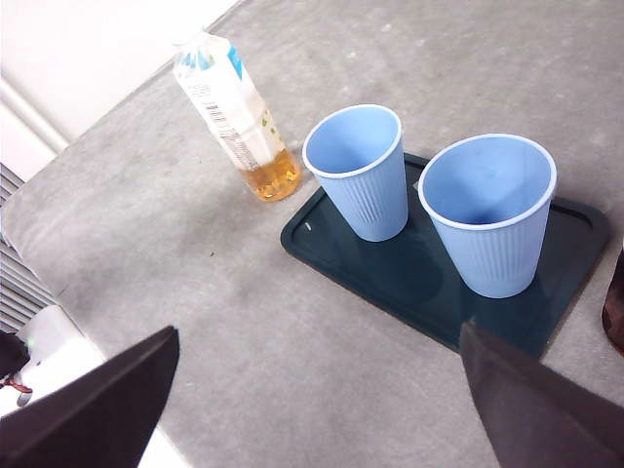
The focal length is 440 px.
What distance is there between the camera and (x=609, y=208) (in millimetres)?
362

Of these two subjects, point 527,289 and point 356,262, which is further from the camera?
point 356,262

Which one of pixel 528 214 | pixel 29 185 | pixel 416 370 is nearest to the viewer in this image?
pixel 528 214

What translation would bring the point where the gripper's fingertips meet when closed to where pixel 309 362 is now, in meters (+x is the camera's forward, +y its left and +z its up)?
(0.252, 0.010, -0.081)

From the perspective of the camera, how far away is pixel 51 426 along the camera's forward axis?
0.07 meters

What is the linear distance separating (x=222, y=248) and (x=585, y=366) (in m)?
0.36

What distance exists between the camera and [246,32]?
823 millimetres

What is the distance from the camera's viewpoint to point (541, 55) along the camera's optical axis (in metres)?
0.50

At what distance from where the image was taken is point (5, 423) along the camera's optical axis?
0.07 metres

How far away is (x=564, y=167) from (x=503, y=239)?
7.11 inches

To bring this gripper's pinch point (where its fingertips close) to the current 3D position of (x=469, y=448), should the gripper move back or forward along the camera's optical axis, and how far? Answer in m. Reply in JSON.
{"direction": "forward", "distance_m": 0.174}

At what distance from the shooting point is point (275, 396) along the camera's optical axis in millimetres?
369

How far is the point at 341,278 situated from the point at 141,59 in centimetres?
68.3

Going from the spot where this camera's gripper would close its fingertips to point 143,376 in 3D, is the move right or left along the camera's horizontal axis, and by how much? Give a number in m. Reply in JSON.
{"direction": "left", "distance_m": 0.041}

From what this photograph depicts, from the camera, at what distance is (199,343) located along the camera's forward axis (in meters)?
0.43

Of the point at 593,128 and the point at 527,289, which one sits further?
the point at 593,128

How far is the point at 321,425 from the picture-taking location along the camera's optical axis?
341 mm

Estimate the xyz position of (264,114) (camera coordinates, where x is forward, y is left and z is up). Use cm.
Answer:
(44.8, 5.6, 12.0)

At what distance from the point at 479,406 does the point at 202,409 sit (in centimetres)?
33.0

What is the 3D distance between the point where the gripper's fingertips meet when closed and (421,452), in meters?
0.23

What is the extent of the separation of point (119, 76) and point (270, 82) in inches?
13.70

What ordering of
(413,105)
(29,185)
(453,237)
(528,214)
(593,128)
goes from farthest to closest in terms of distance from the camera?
(29,185) → (413,105) → (593,128) → (453,237) → (528,214)

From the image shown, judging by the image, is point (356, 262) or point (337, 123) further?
point (356, 262)

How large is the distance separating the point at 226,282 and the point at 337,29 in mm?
462

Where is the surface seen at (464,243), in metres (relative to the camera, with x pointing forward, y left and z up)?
(0.286, -0.094, -0.007)

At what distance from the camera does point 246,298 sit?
44.3cm

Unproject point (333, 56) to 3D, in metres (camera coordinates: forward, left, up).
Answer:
(0.659, -0.021, 0.264)
